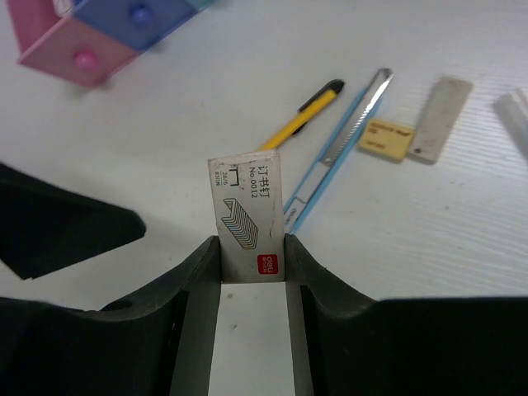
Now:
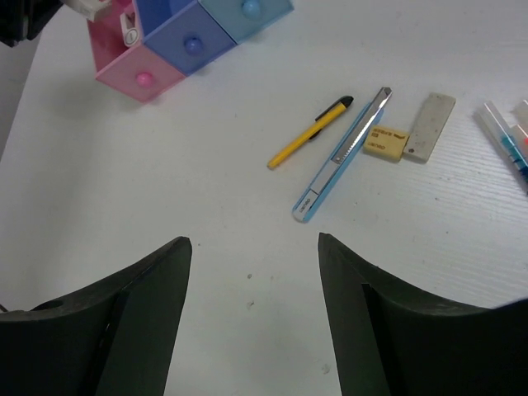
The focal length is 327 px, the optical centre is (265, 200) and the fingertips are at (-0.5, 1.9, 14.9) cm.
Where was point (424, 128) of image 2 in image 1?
[434, 122]
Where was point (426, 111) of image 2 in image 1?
[436, 101]
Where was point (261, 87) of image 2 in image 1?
[231, 66]
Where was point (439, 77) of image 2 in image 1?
[452, 54]
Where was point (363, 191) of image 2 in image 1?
[358, 199]
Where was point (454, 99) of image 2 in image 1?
[472, 85]
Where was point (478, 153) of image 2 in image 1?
[499, 151]
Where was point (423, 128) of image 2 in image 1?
[433, 122]
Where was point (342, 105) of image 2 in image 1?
[332, 91]
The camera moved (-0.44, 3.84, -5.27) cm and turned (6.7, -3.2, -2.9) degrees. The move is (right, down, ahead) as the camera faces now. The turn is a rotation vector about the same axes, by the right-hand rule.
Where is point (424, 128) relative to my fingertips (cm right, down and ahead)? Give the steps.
In image 1: (434, 122)
Lens distortion: small
Corrected for the turn = (434, 122) rotated by (-6.7, 3.2, 2.9) degrees = (457, 169)
Shift in y = 169 - 128 = 41 px
Pixels from centre = 169 - 200 = -31 px
Depth = (focal length * move down - pixels from centre * move ahead) / shift = (327 * 3.84 - (-31) * (-5.27)) / 41 = (1255.68 - 163.37) / 41 = 1092.31 / 41 = 26.6 cm
Right of the camera ~ 13.1 cm
Down from the camera ~ -6.0 cm
Offset = (right, down, depth) - fingertips = (13.1, -6.0, 26.6) - (-0.5, 1.9, 14.9) = (13.6, -7.9, 11.7) cm
Is that point where the fingertips would close? no
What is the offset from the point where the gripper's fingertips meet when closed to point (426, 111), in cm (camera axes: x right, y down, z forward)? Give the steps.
In image 1: (436, 101)
Lens distortion: small
Corrected for the turn = (436, 101) rotated by (-6.7, 3.2, 2.9) degrees = (459, 148)
Shift in y = 148 - 111 = 37 px
Pixels from centre = 148 - 200 = -52 px
Depth = (focal length * move down - pixels from centre * move ahead) / shift = (327 * 3.84 - (-52) * (-5.27)) / 37 = (1255.68 - 274.04) / 37 = 981.64 / 37 = 26.5 cm
Right of the camera = (x - centre x) * depth / focal length = (426 - 265) * 26.5 / 327 = 13.0 cm
Down from the camera = (y - centre y) * depth / focal length = (111 - 200) * 26.5 / 327 = -7.2 cm
Offset = (right, down, depth) - fingertips = (13.0, -7.2, 26.5) - (-0.5, 1.9, 14.9) = (13.5, -9.1, 11.6) cm
Is that point where the fingertips would close? no
